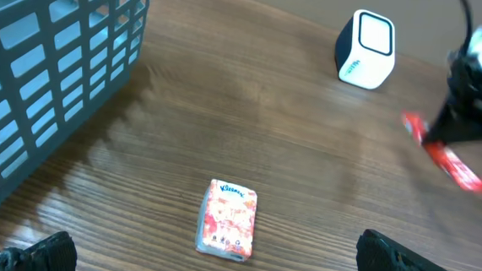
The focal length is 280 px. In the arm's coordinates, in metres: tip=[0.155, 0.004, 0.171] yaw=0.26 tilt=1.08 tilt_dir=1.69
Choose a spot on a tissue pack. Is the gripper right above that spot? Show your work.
Tissue pack: pixel (228, 218)
Going straight down, the gripper lands: below the image
Error right in the image ≈ 0.053 m
Error up in the image ≈ 0.073 m
Image right, in the arm's axes = (cos(yaw), sin(yaw)) = (cos(0.26), sin(0.26)) = (0.966, 0.257)
Image up, in the arm's axes = (-sin(yaw), cos(yaw)) = (-0.257, 0.966)
Move = error right · image right + error up · image up = 0.053 · (0.966, 0.257) + 0.073 · (-0.257, 0.966) = (0.032, 0.084) m
New position = tip + move = (0.155, 0.004) + (0.032, 0.084) = (0.187, 0.088) m
Length of the move = √(0.032² + 0.084²) = 0.090 m
Lined up (within 0.02 m)? 0.090 ≥ 0.02, so no
